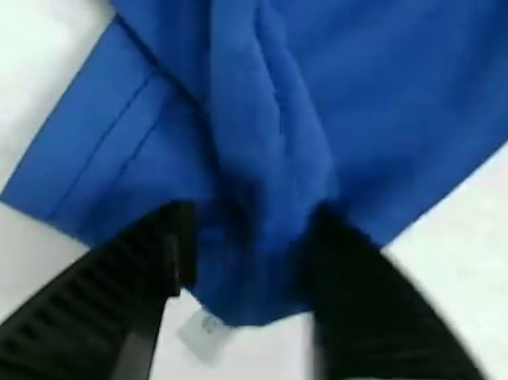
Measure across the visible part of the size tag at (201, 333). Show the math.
Real size ≈ 1.2 cm
Edge pixels: (186, 322), (222, 349)
Size in the image = √((222 − 186)² + (349 − 322)²) = 45 px
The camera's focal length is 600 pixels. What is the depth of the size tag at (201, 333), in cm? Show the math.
Distance = focal length × real size / size in the image = 600 × 1.2 / 45 = 16.0 cm
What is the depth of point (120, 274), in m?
0.11
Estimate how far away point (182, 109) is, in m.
0.13
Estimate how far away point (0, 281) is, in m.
0.15
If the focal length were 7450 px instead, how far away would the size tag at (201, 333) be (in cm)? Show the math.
Distance = focal length × real size / size in the image = 7450 × 1.2 / 45 = 198.7 cm
